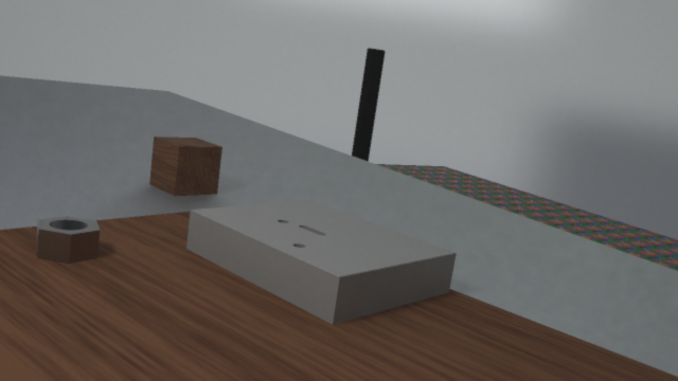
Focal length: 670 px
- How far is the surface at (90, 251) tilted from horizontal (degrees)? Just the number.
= 90
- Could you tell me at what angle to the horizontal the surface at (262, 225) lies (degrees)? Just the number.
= 0
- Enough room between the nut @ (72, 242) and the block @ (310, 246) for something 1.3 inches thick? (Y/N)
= Y
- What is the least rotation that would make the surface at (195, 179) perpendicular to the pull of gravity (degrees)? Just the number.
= 90
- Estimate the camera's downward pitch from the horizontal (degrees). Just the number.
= 11
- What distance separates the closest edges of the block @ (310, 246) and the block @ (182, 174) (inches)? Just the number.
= 6.0
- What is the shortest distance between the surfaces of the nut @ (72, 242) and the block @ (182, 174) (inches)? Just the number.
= 7.8
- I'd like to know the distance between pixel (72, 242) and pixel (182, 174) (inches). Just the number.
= 9.5
